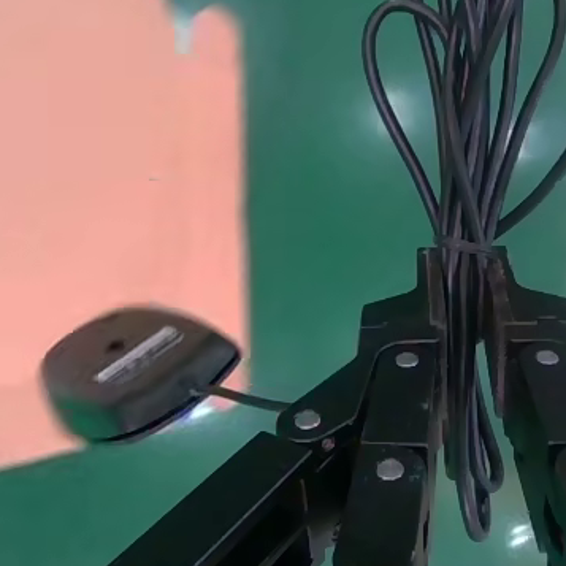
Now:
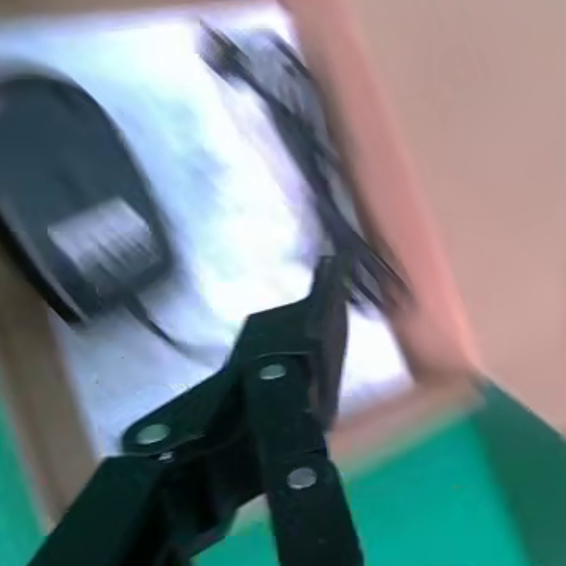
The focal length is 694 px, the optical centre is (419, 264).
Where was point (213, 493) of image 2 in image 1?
on the gripper
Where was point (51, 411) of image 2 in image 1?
out of view
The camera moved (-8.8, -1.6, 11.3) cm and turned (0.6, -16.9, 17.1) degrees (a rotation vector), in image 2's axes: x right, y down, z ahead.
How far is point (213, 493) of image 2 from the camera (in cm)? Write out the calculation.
Same point in image 1: it moves with the camera, so can't triangulate
Depth ≈ 10.6 cm
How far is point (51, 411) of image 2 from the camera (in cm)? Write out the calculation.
Same point in image 1: out of view, so can't triangulate
Depth ≈ 28.0 cm
